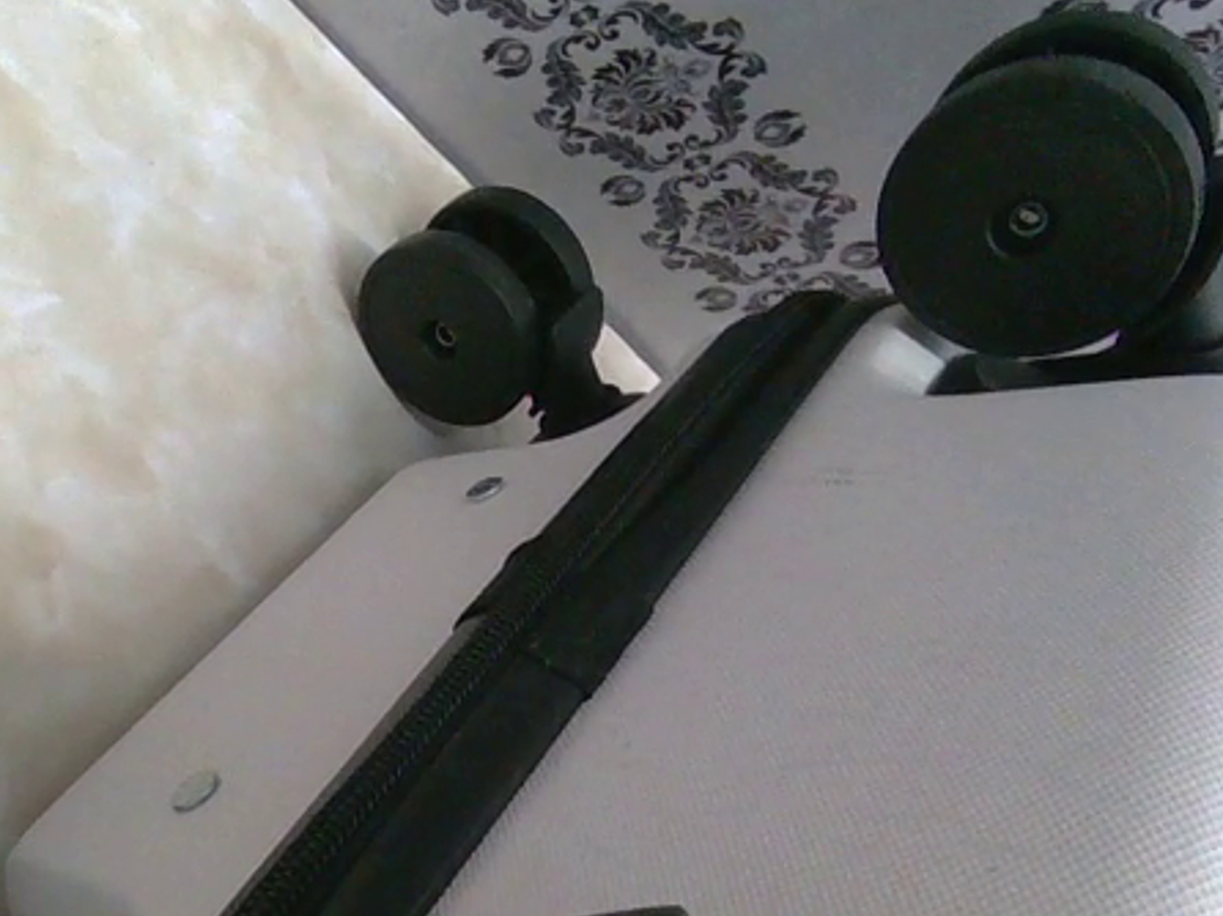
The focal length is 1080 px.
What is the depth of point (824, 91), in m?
0.295
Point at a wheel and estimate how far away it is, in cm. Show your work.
Pixel: (1040, 204)
Edge pixels: (1042, 58), (1042, 355)
Apparent size = 355 - 58 = 297 px
Real size: about 5.7 cm
Distance = focal length * real size / apparent size = 1080 * 5.7 / 297 = 20.7 cm
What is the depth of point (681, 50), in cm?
29.5
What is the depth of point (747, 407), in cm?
24.3
